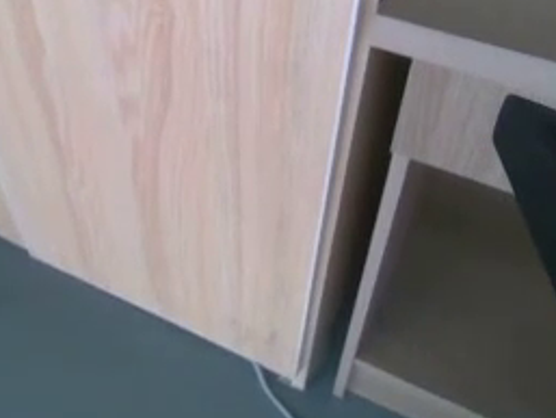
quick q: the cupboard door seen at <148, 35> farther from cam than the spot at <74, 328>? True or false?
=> false
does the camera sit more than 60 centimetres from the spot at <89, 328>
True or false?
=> true
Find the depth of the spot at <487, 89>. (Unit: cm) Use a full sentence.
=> Measured from the camera, the spot at <487, 89> is 51.2 centimetres away.
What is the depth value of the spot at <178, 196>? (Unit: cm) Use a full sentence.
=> The distance between the camera and the spot at <178, 196> comes out to 74.2 centimetres.
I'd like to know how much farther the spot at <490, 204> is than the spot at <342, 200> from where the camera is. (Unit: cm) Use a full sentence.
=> Measured from the camera, the spot at <490, 204> sits behind the spot at <342, 200> by 40.6 centimetres.
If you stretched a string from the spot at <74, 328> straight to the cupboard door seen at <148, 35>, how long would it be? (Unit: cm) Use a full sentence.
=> The cupboard door seen at <148, 35> lies at a distance from the spot at <74, 328> of about 62.4 centimetres.
